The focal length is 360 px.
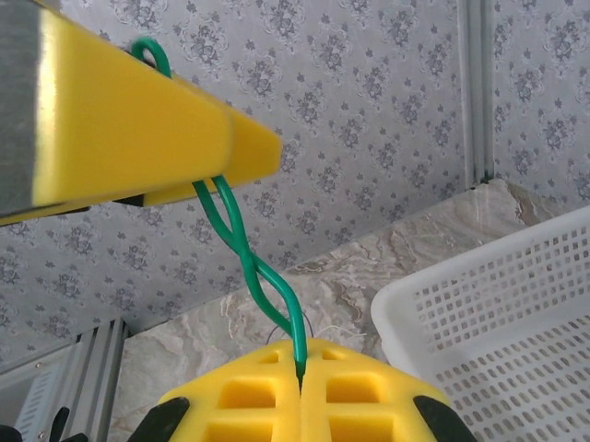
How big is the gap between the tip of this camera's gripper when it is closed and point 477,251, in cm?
32.5

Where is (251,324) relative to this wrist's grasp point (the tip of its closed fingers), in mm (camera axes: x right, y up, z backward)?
(-67, -115, -430)

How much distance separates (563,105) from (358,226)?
14.30 inches

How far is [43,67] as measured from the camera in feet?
0.208

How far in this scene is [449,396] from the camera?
352mm

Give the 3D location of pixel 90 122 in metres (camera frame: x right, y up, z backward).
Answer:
(-0.039, 0.019, -0.067)

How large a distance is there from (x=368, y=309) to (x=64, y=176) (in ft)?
1.499

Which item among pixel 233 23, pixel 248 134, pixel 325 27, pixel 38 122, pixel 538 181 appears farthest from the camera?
pixel 538 181

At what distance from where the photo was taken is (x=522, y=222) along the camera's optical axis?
53.6 centimetres

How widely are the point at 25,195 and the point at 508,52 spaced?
0.665 metres

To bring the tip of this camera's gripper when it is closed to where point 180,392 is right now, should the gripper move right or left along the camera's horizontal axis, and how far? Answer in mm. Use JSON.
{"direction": "left", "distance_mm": 23}

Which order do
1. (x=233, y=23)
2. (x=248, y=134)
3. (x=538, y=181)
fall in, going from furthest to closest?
1. (x=538, y=181)
2. (x=233, y=23)
3. (x=248, y=134)

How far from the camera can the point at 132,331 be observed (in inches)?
25.50

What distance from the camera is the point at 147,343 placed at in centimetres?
55.4

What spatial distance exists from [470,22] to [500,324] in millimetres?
465

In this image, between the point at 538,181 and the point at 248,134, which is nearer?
the point at 248,134

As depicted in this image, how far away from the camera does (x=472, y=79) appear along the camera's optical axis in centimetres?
60.8

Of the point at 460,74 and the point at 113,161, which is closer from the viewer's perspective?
the point at 113,161

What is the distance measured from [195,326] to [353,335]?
24.9cm

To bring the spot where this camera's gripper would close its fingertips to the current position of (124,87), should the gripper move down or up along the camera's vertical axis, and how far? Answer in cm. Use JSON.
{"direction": "up", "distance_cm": 6.2}

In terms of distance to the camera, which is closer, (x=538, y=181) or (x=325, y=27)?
(x=325, y=27)

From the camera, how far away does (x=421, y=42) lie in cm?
57.0

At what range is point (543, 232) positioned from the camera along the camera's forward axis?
363 mm

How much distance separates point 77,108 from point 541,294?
1.472ft

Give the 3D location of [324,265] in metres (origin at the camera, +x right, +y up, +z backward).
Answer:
(0.047, -0.072, -0.585)

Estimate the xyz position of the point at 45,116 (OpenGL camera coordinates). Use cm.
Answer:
(-4.5, 1.9, -6.5)

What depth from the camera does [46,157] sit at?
66mm
